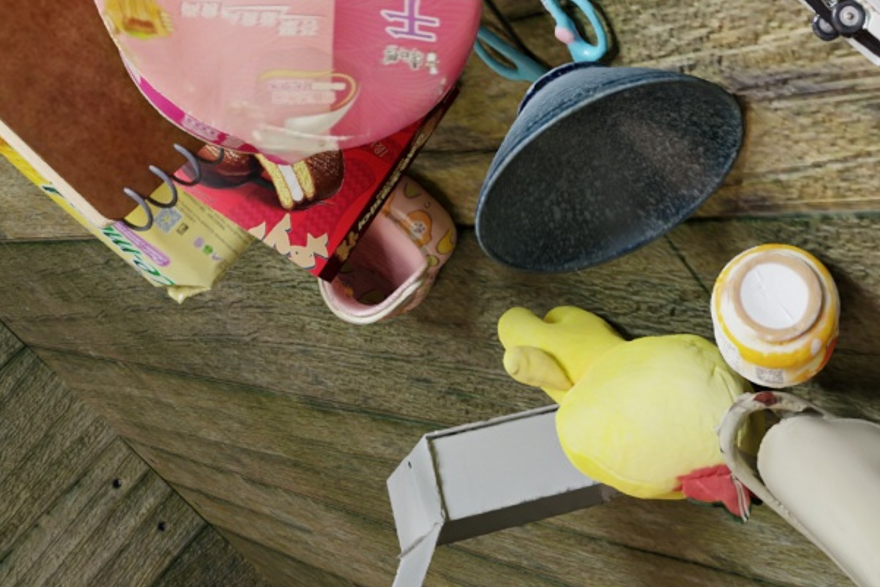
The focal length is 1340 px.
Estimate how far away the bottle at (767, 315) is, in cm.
69.0
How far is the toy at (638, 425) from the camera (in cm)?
80.9
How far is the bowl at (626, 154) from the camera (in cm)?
64.0
